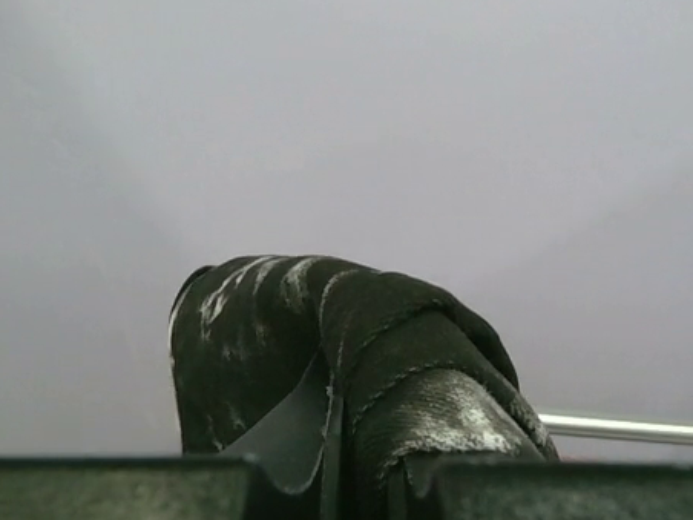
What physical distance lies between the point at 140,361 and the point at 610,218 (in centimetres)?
55.4

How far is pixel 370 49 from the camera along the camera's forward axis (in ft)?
1.84

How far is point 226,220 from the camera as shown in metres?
0.64

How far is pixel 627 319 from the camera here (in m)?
0.64

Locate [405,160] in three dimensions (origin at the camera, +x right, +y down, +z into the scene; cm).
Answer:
(6.0, -9.9, 59.8)

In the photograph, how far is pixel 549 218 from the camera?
0.61m

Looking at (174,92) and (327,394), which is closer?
(327,394)

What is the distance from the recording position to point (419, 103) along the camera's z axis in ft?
1.89

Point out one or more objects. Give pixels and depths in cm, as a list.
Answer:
- black trousers (347, 347): 10.0 cm

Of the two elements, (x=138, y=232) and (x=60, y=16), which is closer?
(x=60, y=16)

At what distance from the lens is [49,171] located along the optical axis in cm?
63.5

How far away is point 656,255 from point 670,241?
2.0 centimetres

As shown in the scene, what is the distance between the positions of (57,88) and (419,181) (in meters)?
0.37

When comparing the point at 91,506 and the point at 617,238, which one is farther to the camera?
the point at 617,238

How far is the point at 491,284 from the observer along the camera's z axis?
64.1cm

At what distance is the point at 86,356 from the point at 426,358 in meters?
0.71

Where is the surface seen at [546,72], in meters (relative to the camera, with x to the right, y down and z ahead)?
(0.188, -0.175, 0.553)

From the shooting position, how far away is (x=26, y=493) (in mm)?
34
